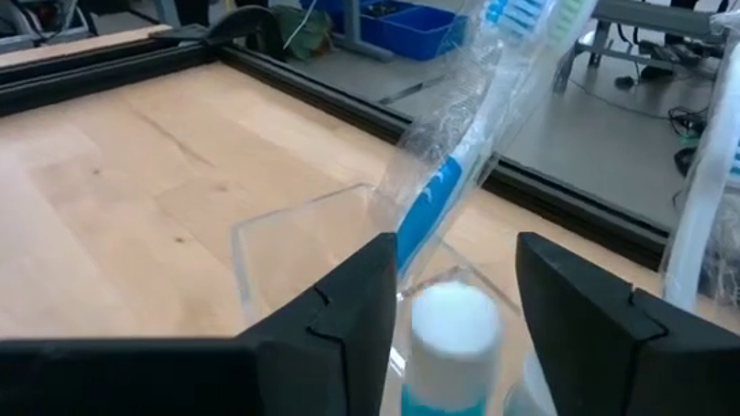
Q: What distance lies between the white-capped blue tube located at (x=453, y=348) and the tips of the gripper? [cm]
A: The gap is 2.6 cm.
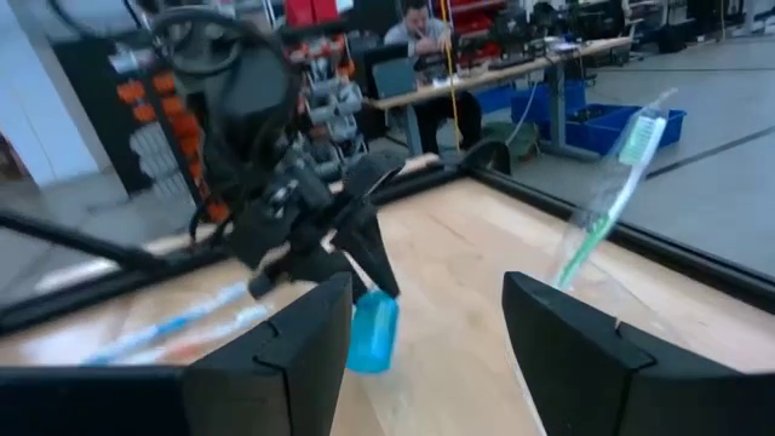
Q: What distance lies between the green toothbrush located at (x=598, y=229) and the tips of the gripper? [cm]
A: The gap is 19.5 cm.
